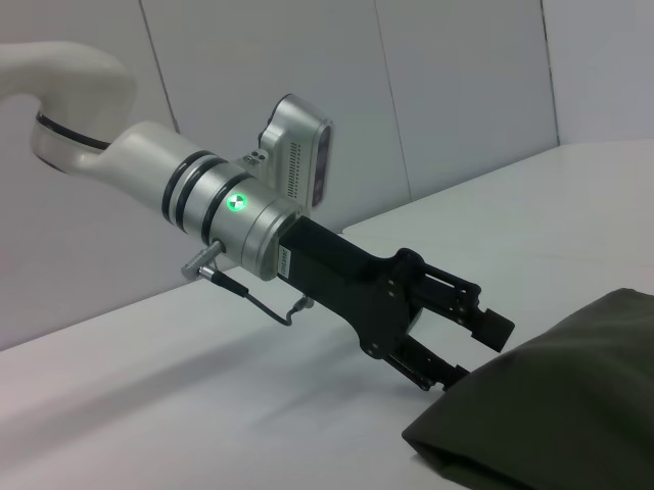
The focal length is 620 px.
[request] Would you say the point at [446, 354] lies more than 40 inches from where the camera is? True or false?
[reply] false
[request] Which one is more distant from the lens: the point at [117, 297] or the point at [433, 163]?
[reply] the point at [433, 163]
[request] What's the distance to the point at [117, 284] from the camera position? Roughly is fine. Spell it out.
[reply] thirty-three inches
